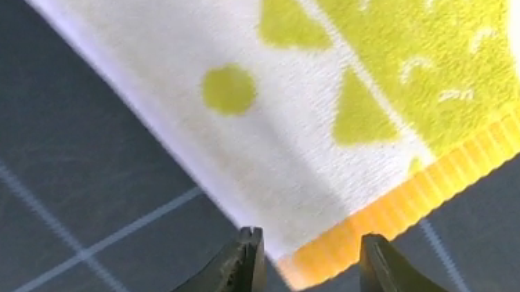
Can you tell me the distance from the gripper's fingers to the towel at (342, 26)? Use inches. A rough figure will do.
Answer:
approx. 2 inches
